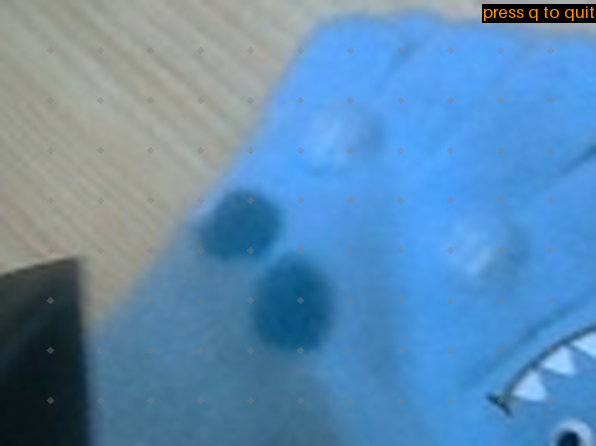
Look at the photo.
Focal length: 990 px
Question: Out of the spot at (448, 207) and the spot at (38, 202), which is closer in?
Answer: spot at (448, 207)

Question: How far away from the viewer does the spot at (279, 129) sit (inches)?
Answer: 7.0

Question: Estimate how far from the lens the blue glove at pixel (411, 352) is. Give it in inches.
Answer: 5.9

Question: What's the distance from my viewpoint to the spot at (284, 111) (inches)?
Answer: 7.0

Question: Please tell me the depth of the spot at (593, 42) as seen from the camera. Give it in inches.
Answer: 7.0

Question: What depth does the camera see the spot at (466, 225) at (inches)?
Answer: 6.3

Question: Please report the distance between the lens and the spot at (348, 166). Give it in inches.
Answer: 6.7

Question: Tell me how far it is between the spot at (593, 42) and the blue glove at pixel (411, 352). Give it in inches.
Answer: 2.8

